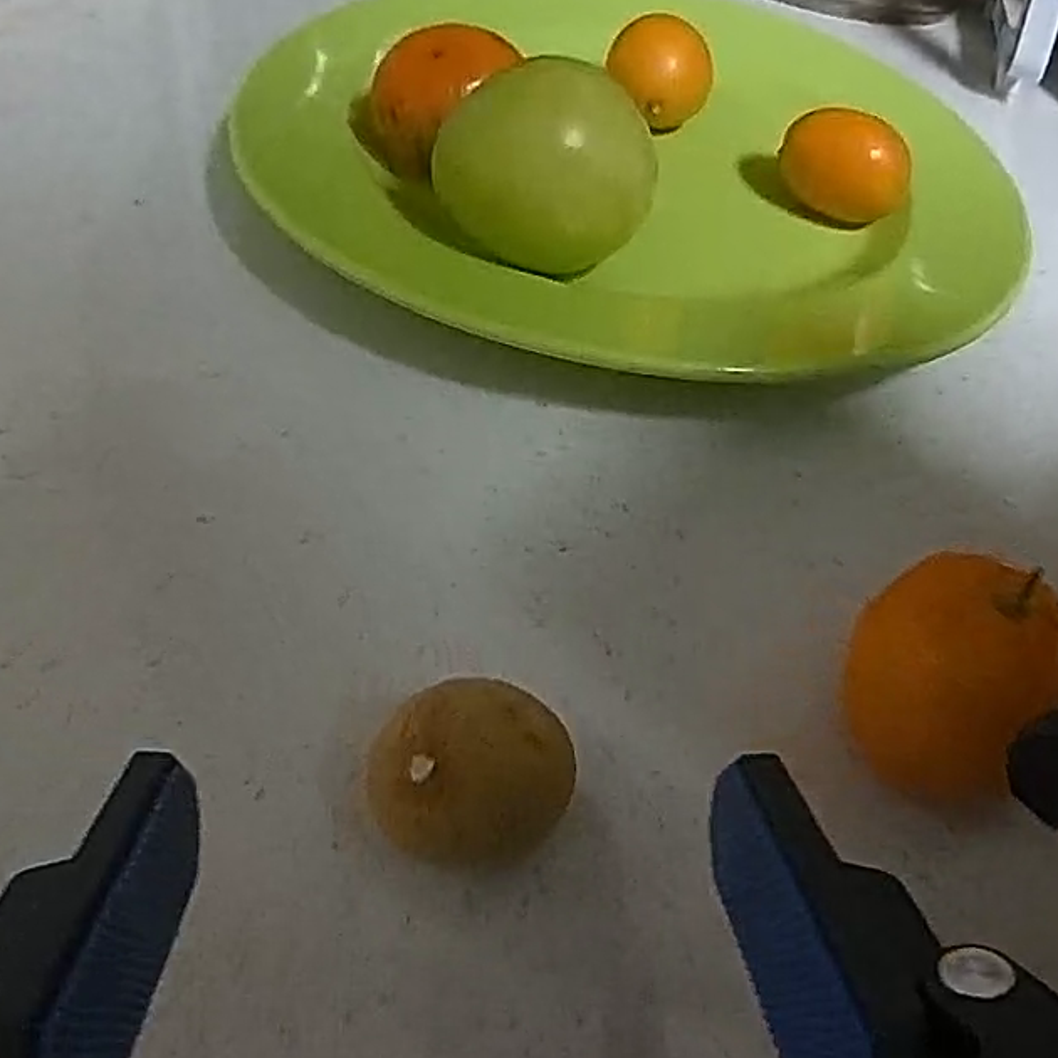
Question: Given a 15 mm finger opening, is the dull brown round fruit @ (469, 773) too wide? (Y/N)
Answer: Y

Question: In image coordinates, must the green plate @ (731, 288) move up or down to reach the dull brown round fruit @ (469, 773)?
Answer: down

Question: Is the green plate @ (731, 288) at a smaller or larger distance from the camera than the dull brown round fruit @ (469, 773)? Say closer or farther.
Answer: farther

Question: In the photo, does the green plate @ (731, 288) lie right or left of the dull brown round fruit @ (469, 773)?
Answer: right

